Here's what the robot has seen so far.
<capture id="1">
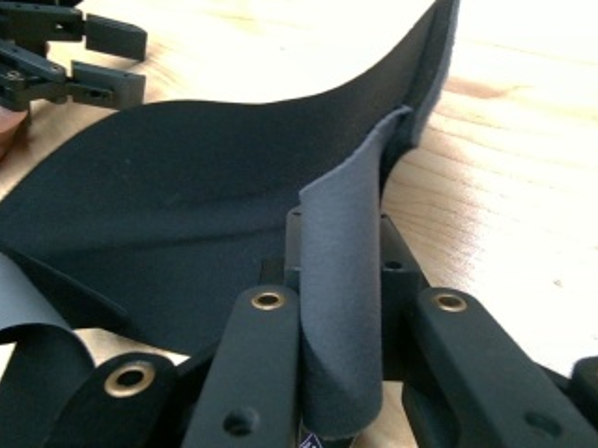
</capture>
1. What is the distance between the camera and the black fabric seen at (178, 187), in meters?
0.201
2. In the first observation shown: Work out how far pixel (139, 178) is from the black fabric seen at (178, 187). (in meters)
0.023
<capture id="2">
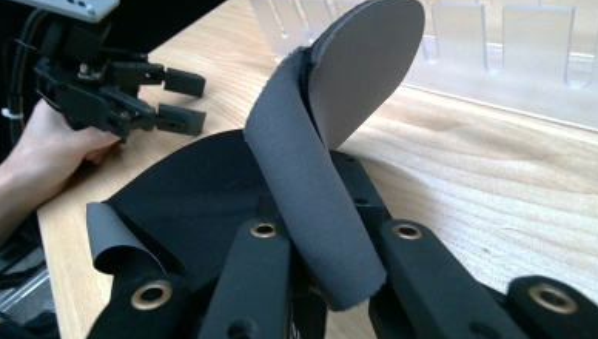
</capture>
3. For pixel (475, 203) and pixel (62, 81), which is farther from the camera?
pixel (62, 81)
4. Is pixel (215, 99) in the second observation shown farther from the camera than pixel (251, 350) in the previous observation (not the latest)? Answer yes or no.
yes
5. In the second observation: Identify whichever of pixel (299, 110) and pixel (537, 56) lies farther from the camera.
pixel (537, 56)
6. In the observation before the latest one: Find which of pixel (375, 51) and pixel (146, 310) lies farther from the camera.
pixel (375, 51)
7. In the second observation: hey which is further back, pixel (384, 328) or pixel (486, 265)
pixel (486, 265)
